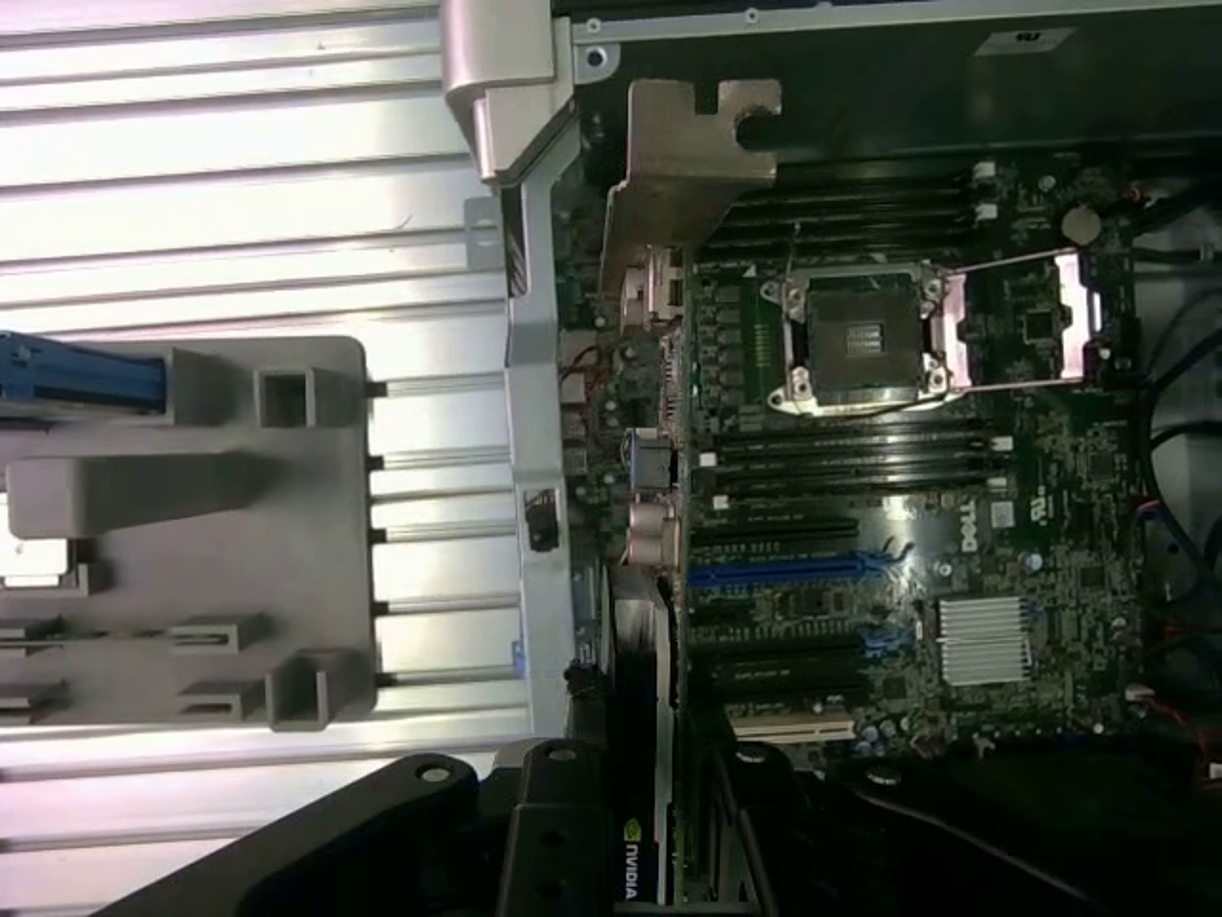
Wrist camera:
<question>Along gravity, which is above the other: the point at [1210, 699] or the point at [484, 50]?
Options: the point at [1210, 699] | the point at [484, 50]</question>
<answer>the point at [484, 50]</answer>
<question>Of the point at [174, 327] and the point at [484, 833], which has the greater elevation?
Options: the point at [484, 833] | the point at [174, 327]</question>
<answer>the point at [484, 833]</answer>
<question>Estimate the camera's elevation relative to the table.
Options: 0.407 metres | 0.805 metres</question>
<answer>0.407 metres</answer>
